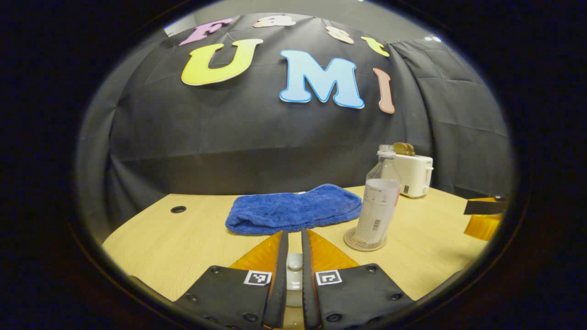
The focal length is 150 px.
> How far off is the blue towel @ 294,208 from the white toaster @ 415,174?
Approx. 17.6 inches.
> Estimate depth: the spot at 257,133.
Approx. 19.7 inches.
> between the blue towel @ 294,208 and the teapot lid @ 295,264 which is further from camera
The blue towel.
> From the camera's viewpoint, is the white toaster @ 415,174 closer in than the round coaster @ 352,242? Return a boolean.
False
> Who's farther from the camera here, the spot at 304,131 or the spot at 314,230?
The spot at 304,131.
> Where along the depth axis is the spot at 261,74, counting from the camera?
Approx. 18.0 inches.
